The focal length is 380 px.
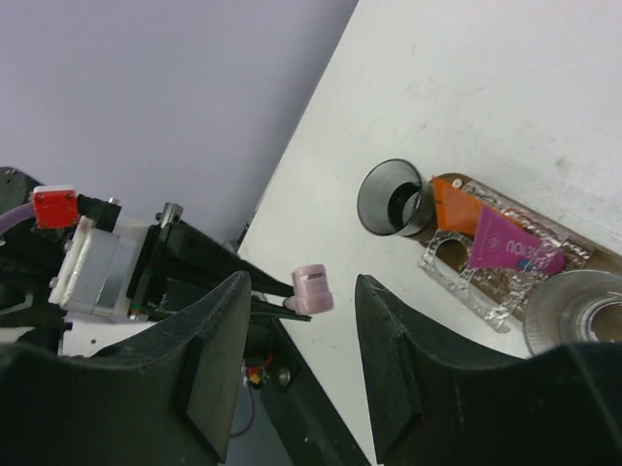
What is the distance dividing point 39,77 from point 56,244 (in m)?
0.483

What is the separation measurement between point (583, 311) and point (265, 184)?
68.3 cm

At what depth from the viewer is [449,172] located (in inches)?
19.69

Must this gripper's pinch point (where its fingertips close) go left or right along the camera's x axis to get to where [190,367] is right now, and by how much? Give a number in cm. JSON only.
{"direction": "left", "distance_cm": 2.0}

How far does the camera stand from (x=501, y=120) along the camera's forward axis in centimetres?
45.9

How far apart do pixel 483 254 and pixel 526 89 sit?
0.273 m

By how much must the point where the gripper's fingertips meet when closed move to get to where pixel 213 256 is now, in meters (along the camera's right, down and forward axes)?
(-0.063, -0.001, 0.116)

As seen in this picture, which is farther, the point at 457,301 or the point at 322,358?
the point at 322,358

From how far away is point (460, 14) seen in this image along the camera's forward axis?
1.732ft

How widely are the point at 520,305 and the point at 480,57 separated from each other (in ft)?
1.125

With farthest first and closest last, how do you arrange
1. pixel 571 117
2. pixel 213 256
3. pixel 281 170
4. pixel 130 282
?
pixel 281 170, pixel 571 117, pixel 213 256, pixel 130 282

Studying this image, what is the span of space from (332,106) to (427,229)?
0.389m

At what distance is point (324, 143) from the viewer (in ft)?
2.317

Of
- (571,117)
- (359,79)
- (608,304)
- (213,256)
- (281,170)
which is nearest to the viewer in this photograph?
(213,256)

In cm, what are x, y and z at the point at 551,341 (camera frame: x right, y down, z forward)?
(18.1, 8.2, 28.2)

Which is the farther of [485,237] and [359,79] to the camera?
[359,79]

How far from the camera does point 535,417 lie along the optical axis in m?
0.038

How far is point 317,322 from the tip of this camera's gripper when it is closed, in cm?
50.7

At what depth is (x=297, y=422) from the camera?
625 millimetres

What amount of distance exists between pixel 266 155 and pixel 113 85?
326 mm

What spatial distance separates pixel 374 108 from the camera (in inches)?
24.51

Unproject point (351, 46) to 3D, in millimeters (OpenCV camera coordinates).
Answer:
(77, -339, 695)

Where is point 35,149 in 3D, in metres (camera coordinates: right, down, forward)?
(-0.453, -0.137, 0.626)

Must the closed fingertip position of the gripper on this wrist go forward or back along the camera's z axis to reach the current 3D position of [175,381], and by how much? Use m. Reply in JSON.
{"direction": "back", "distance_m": 0.085}

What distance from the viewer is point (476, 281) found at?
34.3 cm

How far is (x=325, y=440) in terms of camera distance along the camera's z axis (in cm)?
57.5

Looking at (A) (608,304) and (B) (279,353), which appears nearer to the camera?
(A) (608,304)
